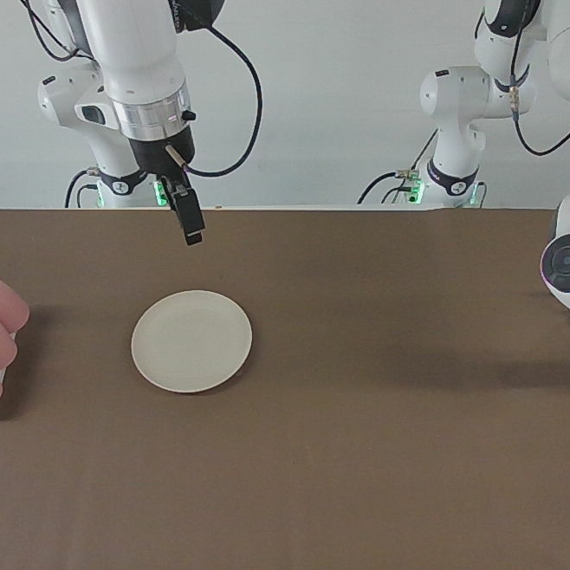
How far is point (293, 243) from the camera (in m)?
1.190
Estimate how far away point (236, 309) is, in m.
1.056
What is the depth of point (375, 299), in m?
1.102
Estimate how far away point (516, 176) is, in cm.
200.9
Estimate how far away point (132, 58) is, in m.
0.514
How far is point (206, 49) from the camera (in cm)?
156.1
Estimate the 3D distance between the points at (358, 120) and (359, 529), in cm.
136.4
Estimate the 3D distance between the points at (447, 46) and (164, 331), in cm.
122.3
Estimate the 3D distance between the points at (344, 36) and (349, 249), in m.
0.762
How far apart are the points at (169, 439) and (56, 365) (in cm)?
26.9
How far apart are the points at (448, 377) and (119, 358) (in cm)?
62.2
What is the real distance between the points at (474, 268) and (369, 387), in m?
0.377
